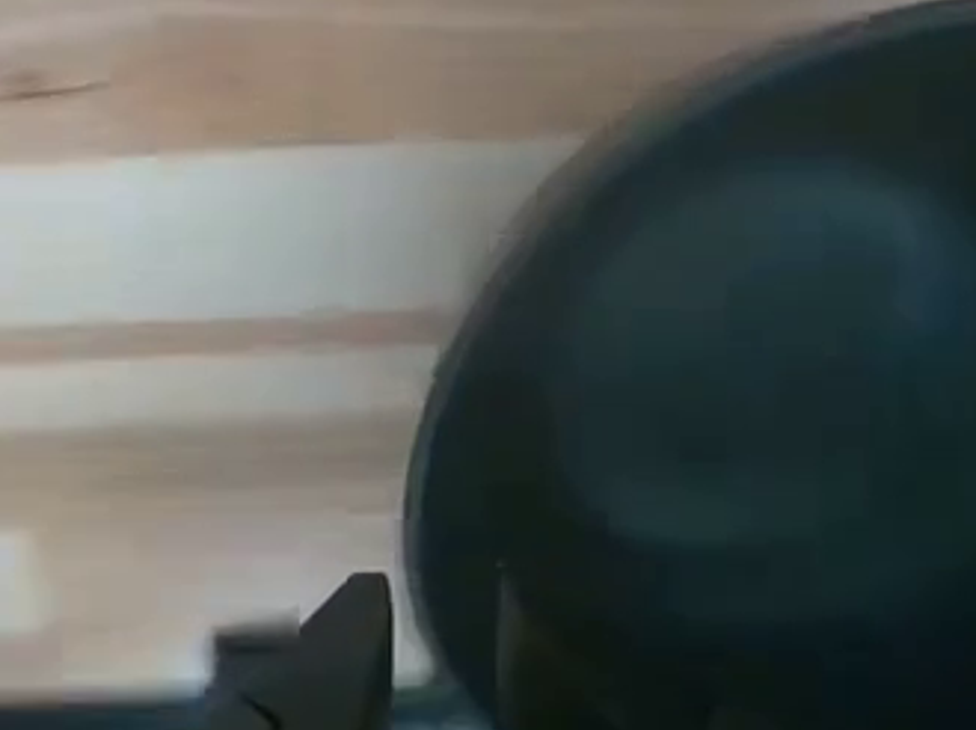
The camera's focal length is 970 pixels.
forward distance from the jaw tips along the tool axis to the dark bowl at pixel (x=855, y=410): 10.3 centimeters
